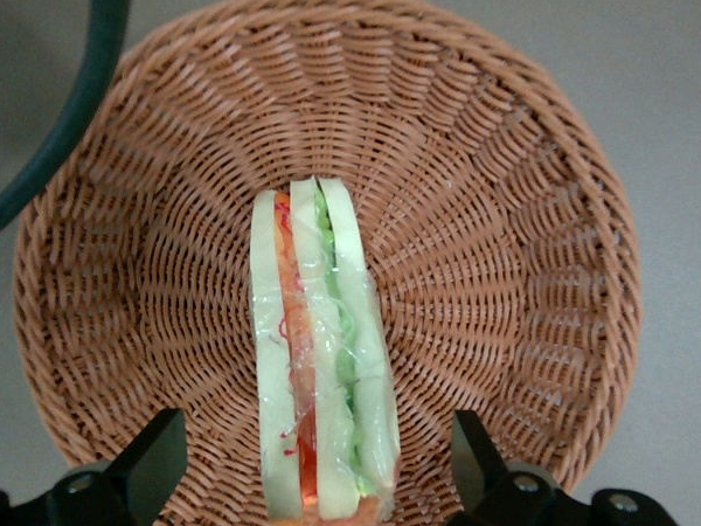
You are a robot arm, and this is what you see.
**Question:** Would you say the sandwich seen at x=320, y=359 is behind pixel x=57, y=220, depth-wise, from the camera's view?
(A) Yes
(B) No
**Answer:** (B)

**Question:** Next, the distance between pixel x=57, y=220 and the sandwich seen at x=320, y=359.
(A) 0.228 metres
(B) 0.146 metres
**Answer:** (B)

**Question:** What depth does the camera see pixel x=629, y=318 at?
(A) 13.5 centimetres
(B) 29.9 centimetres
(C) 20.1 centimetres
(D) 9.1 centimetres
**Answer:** (C)

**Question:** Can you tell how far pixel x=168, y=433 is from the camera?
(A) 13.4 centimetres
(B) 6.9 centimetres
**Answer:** (A)

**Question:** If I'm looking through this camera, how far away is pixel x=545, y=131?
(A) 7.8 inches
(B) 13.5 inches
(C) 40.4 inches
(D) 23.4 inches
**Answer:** (A)

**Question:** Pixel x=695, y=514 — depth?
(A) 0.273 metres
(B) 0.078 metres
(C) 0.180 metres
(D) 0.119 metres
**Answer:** (A)

